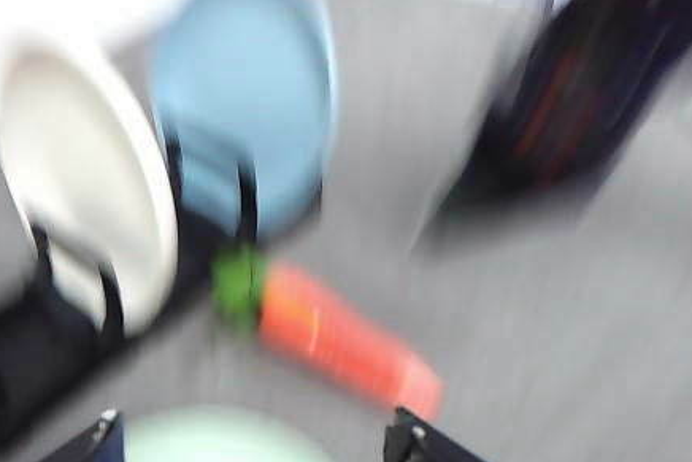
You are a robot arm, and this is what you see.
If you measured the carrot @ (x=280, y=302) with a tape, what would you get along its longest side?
Approx. 19.5 cm.

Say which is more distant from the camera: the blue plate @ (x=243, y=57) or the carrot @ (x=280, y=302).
The blue plate.

